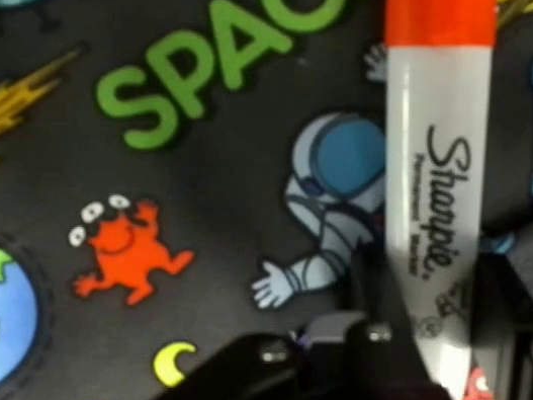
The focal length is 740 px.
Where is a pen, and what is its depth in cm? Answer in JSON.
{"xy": [440, 101], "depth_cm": 15.1}
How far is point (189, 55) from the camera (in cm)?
16.1
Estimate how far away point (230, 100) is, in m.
0.164
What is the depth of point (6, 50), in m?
0.156
